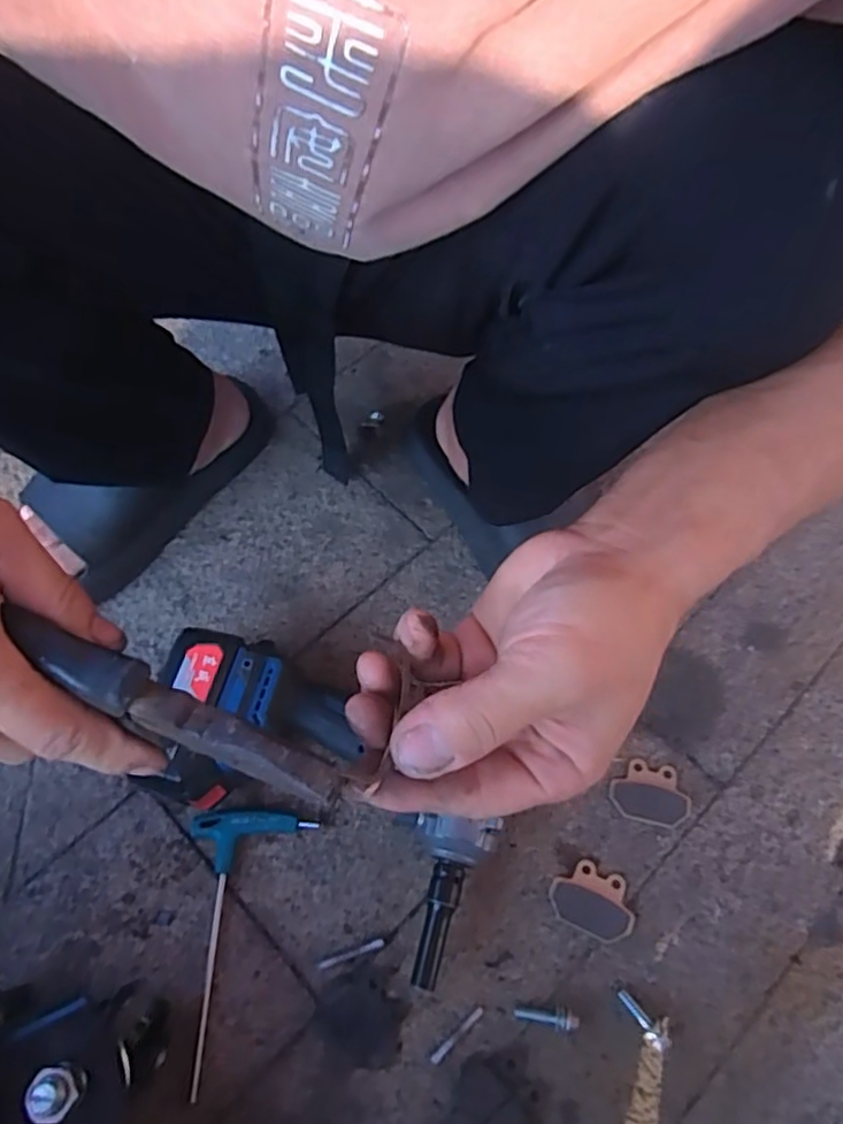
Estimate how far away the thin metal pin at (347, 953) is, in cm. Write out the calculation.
Endpoints: (316, 966), (387, 942)
Physical size ~ 5.0 cm
Apparent size = sqrt((387 - 316)**2 + (966 - 942)**2) = 75 px
Focal length ~ 700 px
Distance = focal length * physical size / apparent size = 700 * 5.0 / 75 = 46.7 cm
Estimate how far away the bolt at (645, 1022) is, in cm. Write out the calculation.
Endpoints: (618, 999), (670, 1041)
Physical size ~ 4.4 cm
Apparent size = sqrt((670 - 618)**2 + (1041 - 999)**2) = 67 px
Distance = focal length * physical size / apparent size = 700 * 4.4 / 67 = 46.0 cm
